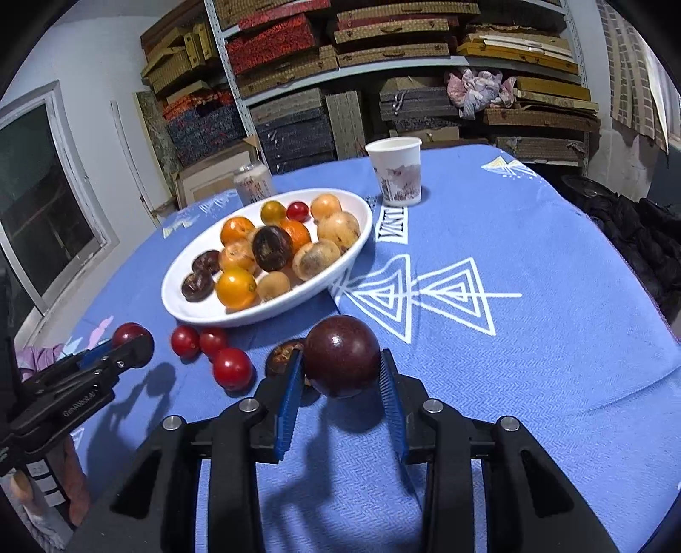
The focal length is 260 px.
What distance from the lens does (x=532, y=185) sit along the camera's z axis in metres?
0.298

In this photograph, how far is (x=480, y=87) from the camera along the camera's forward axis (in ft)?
2.585

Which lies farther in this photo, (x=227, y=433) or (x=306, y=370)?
(x=306, y=370)

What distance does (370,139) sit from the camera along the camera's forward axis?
1.231 metres

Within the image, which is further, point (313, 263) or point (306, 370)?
point (313, 263)

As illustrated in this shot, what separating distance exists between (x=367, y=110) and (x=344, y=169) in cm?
94.6

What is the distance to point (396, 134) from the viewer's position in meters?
1.098

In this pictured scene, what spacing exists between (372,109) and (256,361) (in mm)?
1370

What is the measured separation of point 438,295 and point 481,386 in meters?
0.084

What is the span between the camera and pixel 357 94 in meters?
1.021

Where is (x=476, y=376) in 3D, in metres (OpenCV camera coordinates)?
(0.083, 0.053, 0.141)

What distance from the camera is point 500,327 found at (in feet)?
0.527

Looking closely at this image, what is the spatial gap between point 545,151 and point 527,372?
1.371 m

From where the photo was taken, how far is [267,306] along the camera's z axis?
0.187m

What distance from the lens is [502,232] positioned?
239 millimetres

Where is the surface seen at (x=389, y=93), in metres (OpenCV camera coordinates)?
(0.227, -0.943, 0.976)

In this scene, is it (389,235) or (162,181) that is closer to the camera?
(389,235)

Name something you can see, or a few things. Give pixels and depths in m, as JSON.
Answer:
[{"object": "purple plum", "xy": [341, 356], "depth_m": 0.110}]
